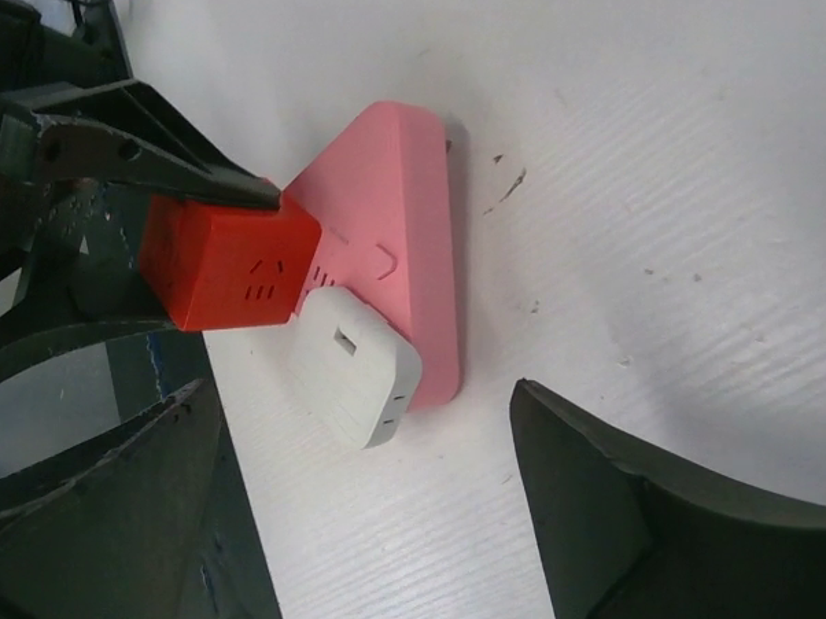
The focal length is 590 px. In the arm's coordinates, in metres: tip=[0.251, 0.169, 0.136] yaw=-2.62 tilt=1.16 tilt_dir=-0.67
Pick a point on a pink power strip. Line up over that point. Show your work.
Pink power strip: pixel (372, 185)
Going straight down, the gripper lands at: (559, 397)
Error right in the picture ≈ -0.058 m
Error up in the picture ≈ 0.089 m
Picture right, in the arm's axes = (cos(yaw), sin(yaw)) = (cos(-2.62), sin(-2.62)) = (-0.867, -0.498)
Picture up, in the arm's axes = (-sin(yaw), cos(yaw)) = (0.498, -0.867)
Move = error right · picture right + error up · picture up = -0.058 · (-0.867, -0.498) + 0.089 · (0.498, -0.867) = (0.095, -0.048) m
Goal = tip + move = (0.251, 0.169) + (0.095, -0.048) = (0.346, 0.121) m
Length of the move = √(0.095² + (-0.048)²) = 0.106 m
Lined up to begin with (within 0.02 m)? 0.106 ≥ 0.02, so no
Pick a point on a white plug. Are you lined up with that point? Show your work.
White plug: pixel (356, 365)
Going straight down, the gripper lands at: (559, 397)
Error right in the picture ≈ -0.068 m
Error up in the picture ≈ 0.014 m
Picture right, in the arm's axes = (cos(yaw), sin(yaw)) = (cos(-2.62), sin(-2.62)) = (-0.867, -0.498)
Picture up, in the arm's axes = (-sin(yaw), cos(yaw)) = (0.498, -0.867)
Move = error right · picture right + error up · picture up = -0.068 · (-0.867, -0.498) + 0.014 · (0.498, -0.867) = (0.066, 0.022) m
Goal = tip + move = (0.251, 0.169) + (0.066, 0.022) = (0.317, 0.191) m
Length of the move = √(0.066² + 0.022²) = 0.070 m
Lined up (within 0.02 m)? 0.070 ≥ 0.02, so no
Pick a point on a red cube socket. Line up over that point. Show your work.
Red cube socket: pixel (227, 255)
Going straight down, the gripper lands at: (559, 397)
Error right in the picture ≈ -0.112 m
Error up in the picture ≈ 0.061 m
Picture right, in the arm's axes = (cos(yaw), sin(yaw)) = (cos(-2.62), sin(-2.62)) = (-0.867, -0.498)
Picture up, in the arm's axes = (-sin(yaw), cos(yaw)) = (0.498, -0.867)
Move = error right · picture right + error up · picture up = -0.112 · (-0.867, -0.498) + 0.061 · (0.498, -0.867) = (0.127, 0.003) m
Goal = tip + move = (0.251, 0.169) + (0.127, 0.003) = (0.378, 0.172) m
Length of the move = √(0.127² + 0.003²) = 0.127 m
Lined up to begin with (within 0.02 m)? 0.127 ≥ 0.02, so no
